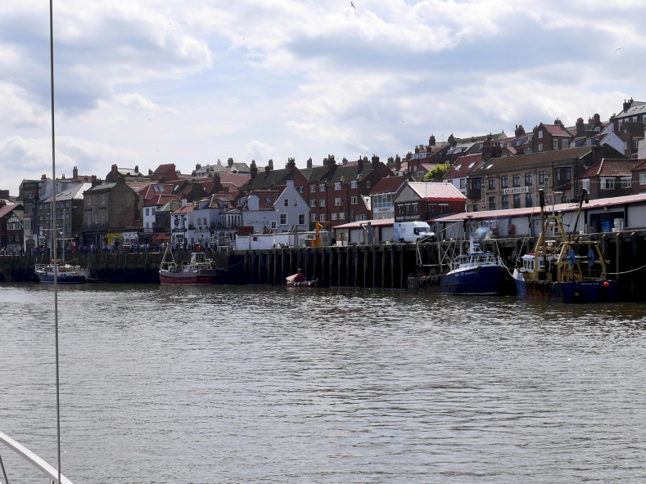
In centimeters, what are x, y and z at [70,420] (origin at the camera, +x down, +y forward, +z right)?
(330, 1725, -466)

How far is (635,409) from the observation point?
59.4 feet

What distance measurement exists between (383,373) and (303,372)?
2.02 meters

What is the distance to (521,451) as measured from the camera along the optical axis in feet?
47.1

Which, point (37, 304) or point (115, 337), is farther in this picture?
point (37, 304)

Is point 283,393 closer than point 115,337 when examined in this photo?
Yes

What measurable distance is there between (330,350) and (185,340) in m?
6.52

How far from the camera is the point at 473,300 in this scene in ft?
182

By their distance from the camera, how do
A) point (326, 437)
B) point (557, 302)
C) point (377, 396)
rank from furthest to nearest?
1. point (557, 302)
2. point (377, 396)
3. point (326, 437)

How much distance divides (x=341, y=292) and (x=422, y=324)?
31.7 metres

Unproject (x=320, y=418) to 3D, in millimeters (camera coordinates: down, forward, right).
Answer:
(3221, 17258, -47)

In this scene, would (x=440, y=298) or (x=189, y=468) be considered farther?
(x=440, y=298)

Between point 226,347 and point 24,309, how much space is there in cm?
2777

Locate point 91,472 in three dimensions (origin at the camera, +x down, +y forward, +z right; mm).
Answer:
(3263, 13165, -3269)

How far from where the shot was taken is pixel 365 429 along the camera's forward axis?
1620 cm

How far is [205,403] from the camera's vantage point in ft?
63.0

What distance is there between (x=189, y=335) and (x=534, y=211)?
136 feet

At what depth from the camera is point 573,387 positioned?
2087 centimetres

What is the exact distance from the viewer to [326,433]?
622 inches

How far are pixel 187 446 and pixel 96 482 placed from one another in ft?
8.11

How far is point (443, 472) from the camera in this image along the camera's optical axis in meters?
13.0

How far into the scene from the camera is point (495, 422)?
16797 millimetres

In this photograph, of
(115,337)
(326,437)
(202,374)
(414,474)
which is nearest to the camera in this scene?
(414,474)
